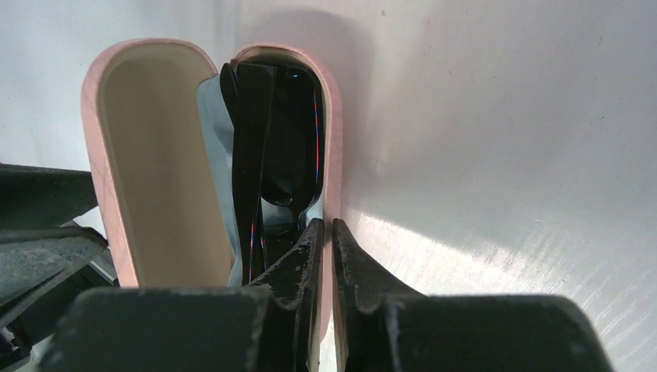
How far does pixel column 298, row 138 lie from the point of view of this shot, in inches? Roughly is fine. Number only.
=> 6
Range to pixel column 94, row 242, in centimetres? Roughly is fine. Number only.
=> 12
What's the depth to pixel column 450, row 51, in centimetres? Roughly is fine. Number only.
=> 12
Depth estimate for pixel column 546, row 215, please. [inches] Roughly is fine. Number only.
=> 5
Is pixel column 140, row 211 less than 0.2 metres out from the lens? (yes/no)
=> Yes.
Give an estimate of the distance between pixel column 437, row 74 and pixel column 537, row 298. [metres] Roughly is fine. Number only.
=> 0.10
